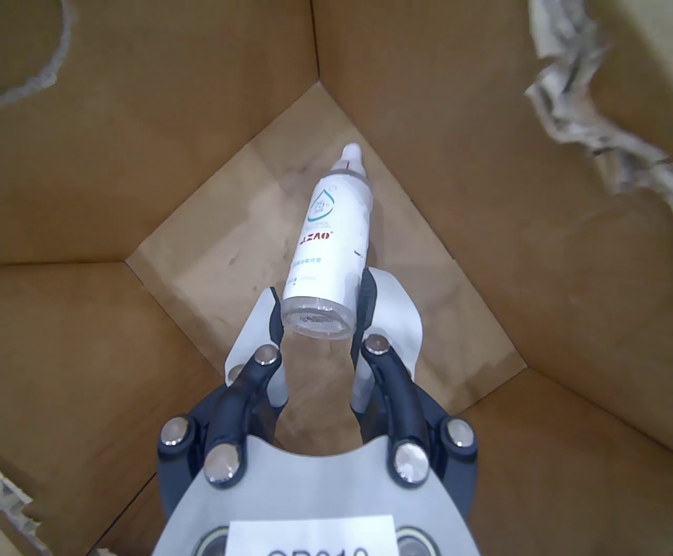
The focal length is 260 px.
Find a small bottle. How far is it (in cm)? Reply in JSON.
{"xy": [330, 254], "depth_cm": 11.5}
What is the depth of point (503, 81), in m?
0.066
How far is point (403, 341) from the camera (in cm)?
8.9
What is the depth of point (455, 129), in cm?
9.6
